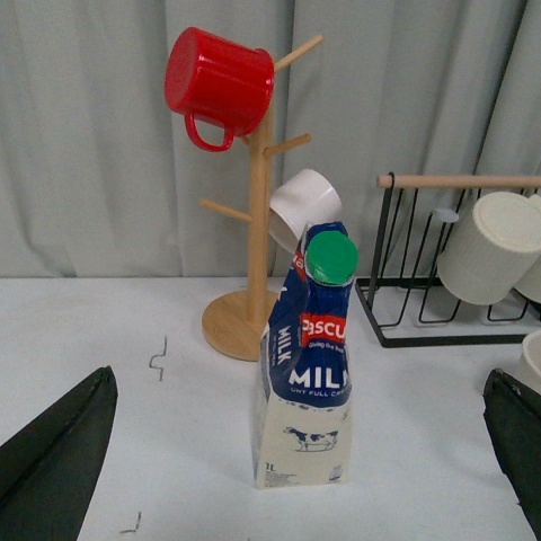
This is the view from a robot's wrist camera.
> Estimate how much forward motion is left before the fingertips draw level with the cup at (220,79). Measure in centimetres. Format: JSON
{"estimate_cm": 30.0}
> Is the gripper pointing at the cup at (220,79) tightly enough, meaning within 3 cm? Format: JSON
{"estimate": false}
